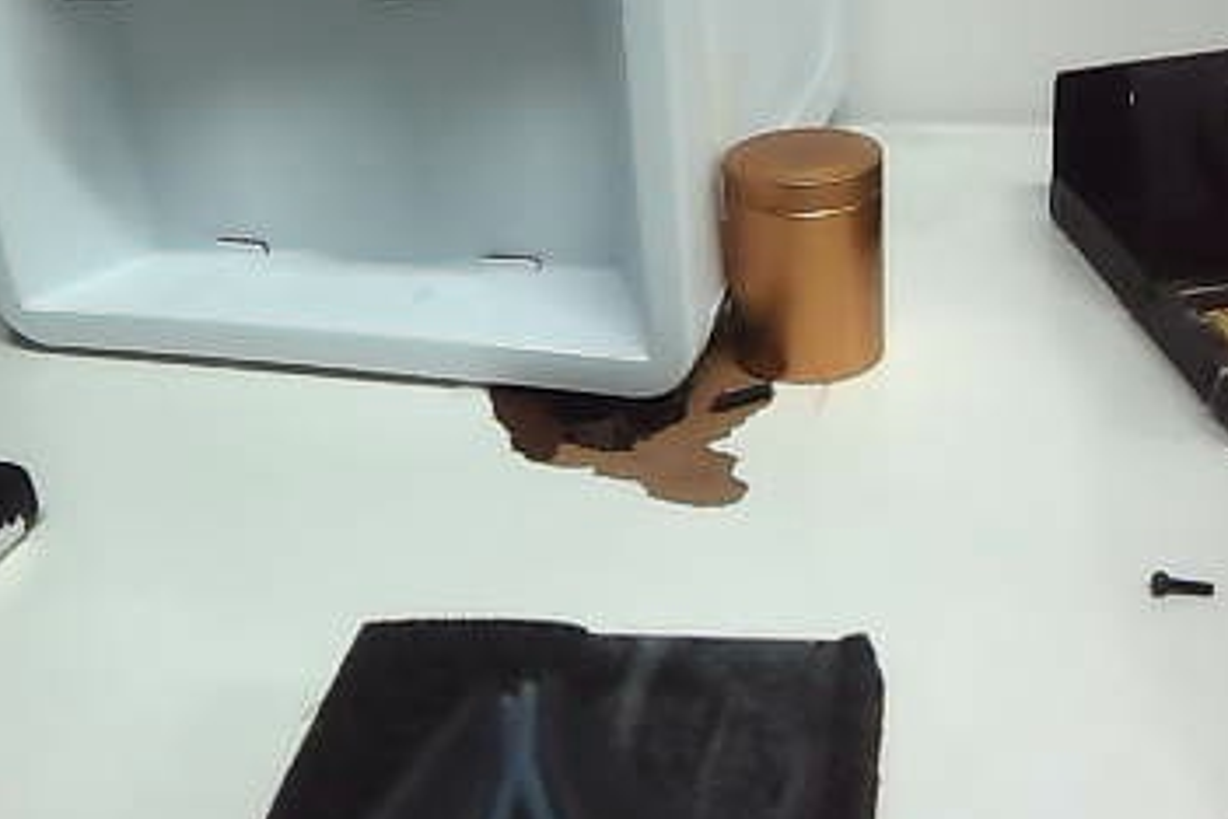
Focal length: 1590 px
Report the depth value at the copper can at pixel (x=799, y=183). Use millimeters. Roughly 449 mm
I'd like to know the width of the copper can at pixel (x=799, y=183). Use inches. Roughly 1.7 in
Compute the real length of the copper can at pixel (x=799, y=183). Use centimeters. Roughly 7.4 cm
